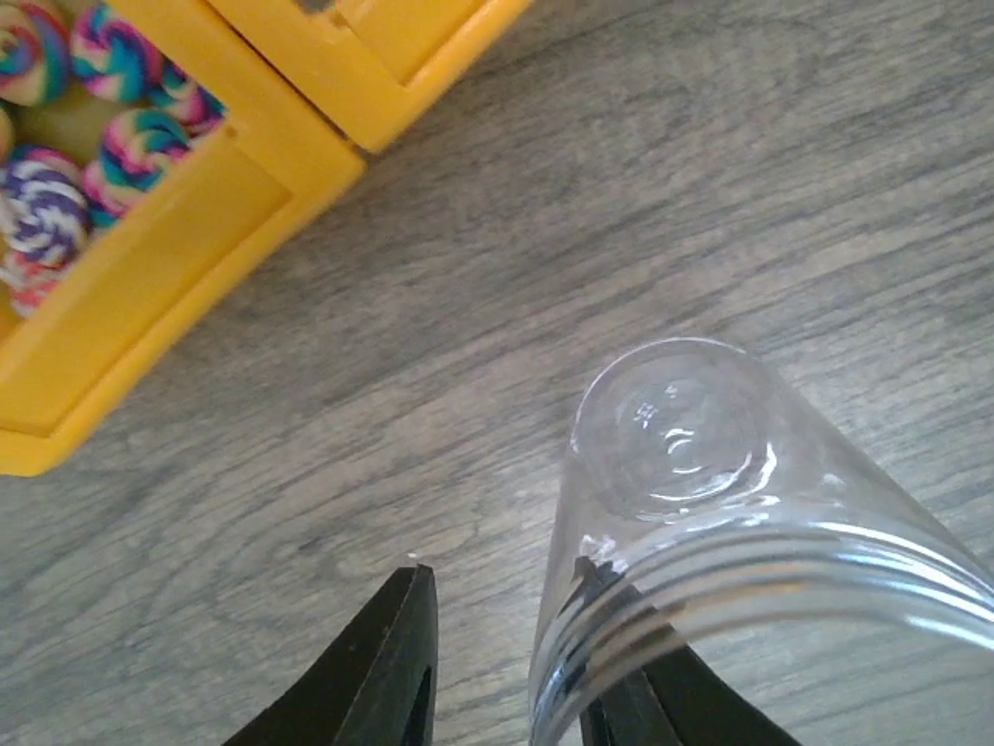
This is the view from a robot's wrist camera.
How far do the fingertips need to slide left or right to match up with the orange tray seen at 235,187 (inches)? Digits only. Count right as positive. -2.2
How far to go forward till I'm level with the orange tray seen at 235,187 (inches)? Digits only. 2.4
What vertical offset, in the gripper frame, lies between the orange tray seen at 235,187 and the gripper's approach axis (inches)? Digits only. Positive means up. 2.1
